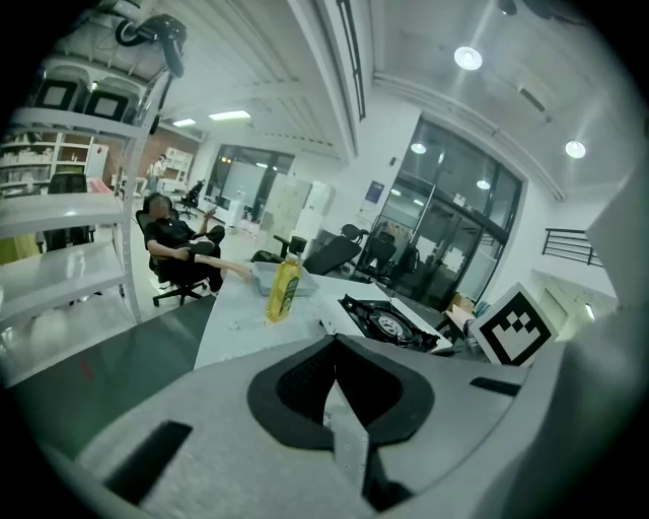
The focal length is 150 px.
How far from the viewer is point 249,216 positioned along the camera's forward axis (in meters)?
4.025

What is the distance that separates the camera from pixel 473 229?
2.967 m

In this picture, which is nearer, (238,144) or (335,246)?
(335,246)

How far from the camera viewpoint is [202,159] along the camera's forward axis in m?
3.875

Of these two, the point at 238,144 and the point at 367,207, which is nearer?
the point at 367,207

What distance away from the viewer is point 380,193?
307.7 centimetres

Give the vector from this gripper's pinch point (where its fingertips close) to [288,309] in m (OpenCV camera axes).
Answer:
(-0.111, 0.065, 0.244)

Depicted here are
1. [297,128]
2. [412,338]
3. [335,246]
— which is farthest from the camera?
[297,128]

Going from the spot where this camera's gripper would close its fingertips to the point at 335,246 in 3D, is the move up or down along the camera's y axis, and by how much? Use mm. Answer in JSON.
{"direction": "up", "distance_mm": 183}

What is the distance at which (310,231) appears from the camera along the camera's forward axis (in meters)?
3.079

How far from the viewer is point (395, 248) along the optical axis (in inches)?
102.81

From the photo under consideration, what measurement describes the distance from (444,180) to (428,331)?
4101 millimetres

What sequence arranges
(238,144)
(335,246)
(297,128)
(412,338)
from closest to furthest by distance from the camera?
(412,338) → (335,246) → (297,128) → (238,144)

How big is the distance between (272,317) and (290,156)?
4468mm

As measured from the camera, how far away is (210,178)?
4117 mm

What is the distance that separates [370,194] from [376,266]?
5.201 ft

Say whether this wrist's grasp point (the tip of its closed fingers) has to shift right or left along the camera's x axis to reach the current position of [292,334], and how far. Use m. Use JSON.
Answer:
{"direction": "left", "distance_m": 0.095}

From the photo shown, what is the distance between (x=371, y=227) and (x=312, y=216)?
1272 mm

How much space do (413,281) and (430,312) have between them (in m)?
0.866

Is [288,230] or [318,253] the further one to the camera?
[288,230]

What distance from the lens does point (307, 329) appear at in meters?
0.353

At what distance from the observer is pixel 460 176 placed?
2.828 m

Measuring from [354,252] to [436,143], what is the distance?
13.336 ft

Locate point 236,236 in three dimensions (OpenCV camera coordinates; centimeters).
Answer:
(-228.4, -57.8, 336.3)

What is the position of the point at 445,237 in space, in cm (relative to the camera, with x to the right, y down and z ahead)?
(271.9, -54.3, 314.8)

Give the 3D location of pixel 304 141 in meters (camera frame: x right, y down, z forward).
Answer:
(-0.633, -2.862, 3.120)

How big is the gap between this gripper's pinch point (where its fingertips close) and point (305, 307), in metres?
0.346
